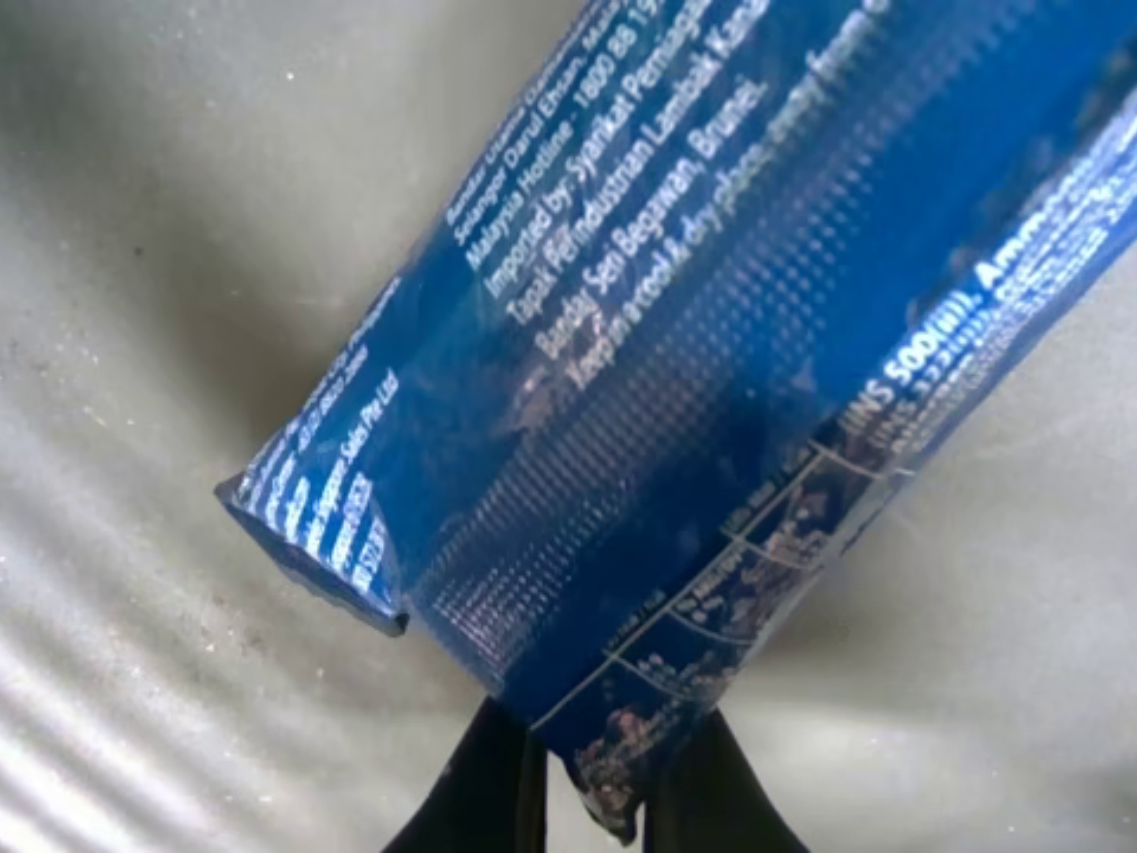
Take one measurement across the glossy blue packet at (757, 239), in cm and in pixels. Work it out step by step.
Actual span ≈ 4.9 cm
Edge pixels: (552, 60), (960, 417)
Span in pixels = √((960 − 552)² + (417 − 60)²) = 542 px
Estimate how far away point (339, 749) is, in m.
0.117
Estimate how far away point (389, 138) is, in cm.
8.1
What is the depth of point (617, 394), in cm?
7.0
